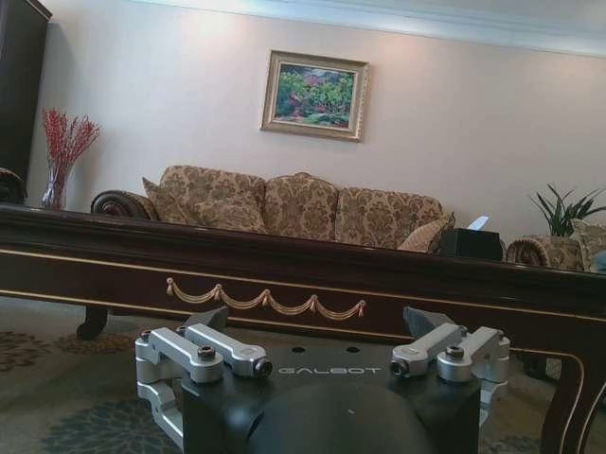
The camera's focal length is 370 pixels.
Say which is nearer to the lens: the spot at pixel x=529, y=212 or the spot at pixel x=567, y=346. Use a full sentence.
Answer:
Measured from the camera, the closer of the spot at pixel x=529, y=212 and the spot at pixel x=567, y=346 is the spot at pixel x=567, y=346.
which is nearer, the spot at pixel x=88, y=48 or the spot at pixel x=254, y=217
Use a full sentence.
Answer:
Comparing how far the spot at pixel x=88, y=48 and the spot at pixel x=254, y=217 are from the camera, the nearer is the spot at pixel x=254, y=217.
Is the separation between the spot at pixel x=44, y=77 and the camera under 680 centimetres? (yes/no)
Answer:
Yes.
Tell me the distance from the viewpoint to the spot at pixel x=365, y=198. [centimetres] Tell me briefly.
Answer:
The spot at pixel x=365, y=198 sits 260 centimetres from the camera.
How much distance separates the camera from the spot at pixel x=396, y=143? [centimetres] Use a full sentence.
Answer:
From where the picture was taken, the spot at pixel x=396, y=143 is about 293 centimetres away.
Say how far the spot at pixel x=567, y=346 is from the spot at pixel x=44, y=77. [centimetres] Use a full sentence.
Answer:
Between the spot at pixel x=567, y=346 and the spot at pixel x=44, y=77, the distance is 364 centimetres.
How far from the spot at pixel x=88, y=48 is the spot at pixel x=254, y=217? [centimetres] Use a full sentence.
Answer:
The spot at pixel x=254, y=217 and the spot at pixel x=88, y=48 sit about 199 centimetres from each other.
